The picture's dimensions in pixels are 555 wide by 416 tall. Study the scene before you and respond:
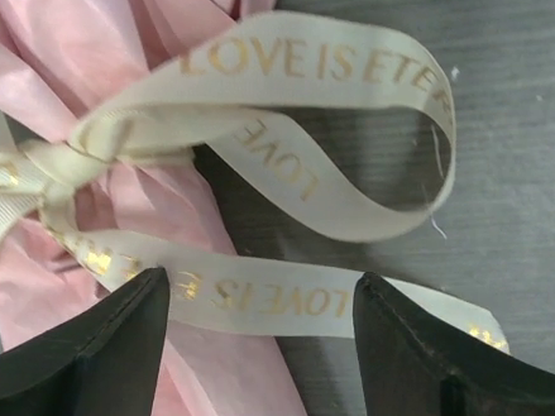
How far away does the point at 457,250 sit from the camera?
18.6cm

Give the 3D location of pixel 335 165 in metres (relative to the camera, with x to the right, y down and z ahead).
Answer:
(0.019, -0.014, 0.183)

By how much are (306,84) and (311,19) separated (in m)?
0.017

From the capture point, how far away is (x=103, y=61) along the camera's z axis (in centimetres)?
14.1

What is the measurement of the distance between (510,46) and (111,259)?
5.20 inches

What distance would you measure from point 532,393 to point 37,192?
5.20 inches

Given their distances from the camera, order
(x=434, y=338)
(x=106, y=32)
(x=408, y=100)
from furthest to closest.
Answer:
(x=408, y=100) > (x=106, y=32) > (x=434, y=338)

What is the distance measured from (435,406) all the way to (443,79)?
10.7 centimetres

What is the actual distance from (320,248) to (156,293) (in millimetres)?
76

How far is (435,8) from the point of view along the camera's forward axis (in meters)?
0.165

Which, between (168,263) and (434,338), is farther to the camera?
(168,263)

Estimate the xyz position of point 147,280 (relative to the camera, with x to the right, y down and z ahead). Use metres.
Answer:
(-0.032, 0.018, 0.135)

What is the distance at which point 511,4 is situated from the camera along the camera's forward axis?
6.38 inches

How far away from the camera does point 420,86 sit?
0.159 m

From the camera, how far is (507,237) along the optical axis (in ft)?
0.598

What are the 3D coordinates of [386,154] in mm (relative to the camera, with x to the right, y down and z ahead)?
(36, -17, 180)

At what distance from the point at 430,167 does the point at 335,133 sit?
3.3cm

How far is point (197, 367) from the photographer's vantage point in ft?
0.522

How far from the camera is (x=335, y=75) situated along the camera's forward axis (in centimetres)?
15.2

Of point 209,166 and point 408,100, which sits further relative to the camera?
point 209,166

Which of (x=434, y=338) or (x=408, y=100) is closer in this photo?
(x=434, y=338)

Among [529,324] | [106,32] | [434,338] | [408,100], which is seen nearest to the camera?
[434,338]

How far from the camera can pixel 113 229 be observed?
160mm
